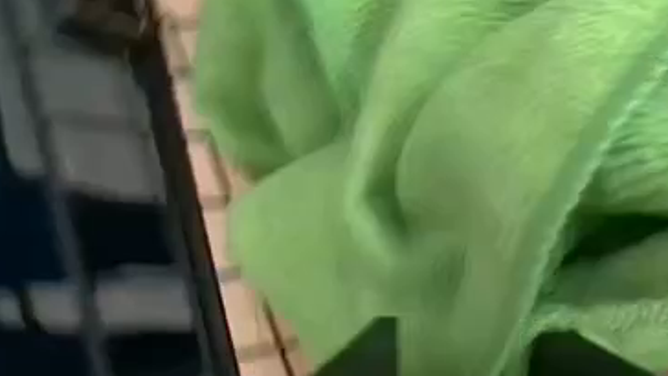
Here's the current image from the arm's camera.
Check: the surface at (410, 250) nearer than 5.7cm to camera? no
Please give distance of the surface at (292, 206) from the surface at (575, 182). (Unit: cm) approx. 7.3cm
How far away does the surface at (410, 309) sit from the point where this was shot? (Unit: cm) approx. 11.4cm
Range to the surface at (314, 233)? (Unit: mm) approx. 137mm
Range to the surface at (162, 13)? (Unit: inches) approx. 14.0in
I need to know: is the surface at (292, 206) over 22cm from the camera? no
